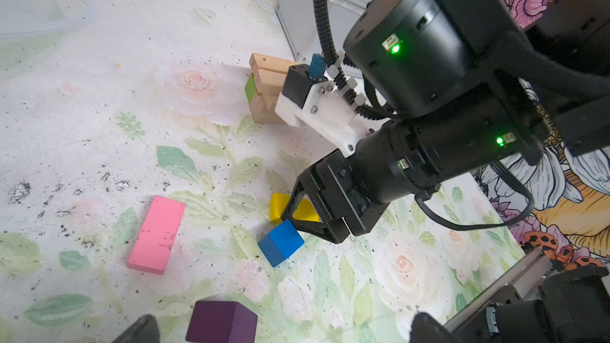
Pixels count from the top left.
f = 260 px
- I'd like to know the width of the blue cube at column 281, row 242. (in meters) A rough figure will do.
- 0.04 meters.
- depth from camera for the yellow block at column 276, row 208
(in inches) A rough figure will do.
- 12 inches.
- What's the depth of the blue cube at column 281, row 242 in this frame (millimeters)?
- 258 millimeters.
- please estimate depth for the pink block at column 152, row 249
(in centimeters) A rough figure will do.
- 22 centimeters.
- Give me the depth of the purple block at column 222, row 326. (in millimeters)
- 205 millimeters.
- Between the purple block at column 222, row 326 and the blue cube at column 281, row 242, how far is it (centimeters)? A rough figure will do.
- 9 centimeters.
